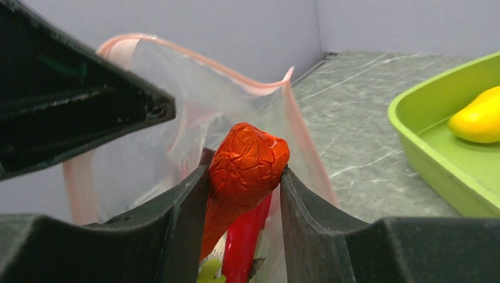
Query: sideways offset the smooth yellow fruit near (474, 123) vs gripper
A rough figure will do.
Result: 27 cm right
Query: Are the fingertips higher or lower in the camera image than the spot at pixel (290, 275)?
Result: higher
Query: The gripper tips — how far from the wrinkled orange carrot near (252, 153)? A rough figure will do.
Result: approx. 2 cm
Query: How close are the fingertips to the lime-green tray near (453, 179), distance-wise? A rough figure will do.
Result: approx. 20 cm
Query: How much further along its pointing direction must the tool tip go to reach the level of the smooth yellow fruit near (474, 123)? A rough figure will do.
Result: approx. 13 cm
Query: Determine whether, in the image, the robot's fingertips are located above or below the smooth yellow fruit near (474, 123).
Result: below
